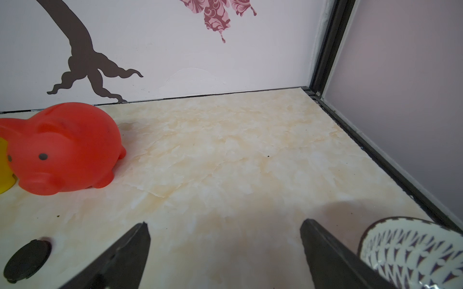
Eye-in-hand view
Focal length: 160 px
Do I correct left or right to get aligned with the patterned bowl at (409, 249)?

right

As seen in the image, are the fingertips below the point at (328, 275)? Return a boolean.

False

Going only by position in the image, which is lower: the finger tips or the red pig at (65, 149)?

The finger tips

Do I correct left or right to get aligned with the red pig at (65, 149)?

left

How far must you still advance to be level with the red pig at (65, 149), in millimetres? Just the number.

98

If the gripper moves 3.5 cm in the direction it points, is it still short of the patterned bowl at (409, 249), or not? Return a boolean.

False

